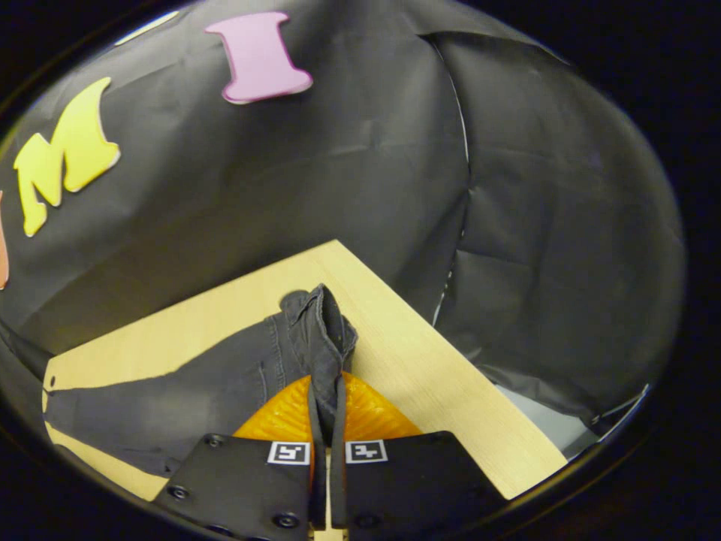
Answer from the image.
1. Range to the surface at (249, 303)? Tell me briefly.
It's about 37.6 centimeters away.
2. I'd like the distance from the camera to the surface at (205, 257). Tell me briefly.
Looks like 39.9 centimeters.
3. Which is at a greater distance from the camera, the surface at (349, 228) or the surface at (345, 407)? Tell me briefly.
The surface at (349, 228) lies farther out.
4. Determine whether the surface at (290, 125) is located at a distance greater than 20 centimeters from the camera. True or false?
true
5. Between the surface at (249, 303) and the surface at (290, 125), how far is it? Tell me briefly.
Looks like 37.0 centimeters.
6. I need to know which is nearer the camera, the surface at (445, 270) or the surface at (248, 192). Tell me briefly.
The nearer one is the surface at (248, 192).
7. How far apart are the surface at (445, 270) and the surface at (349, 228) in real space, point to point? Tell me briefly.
roughly 40.4 centimeters
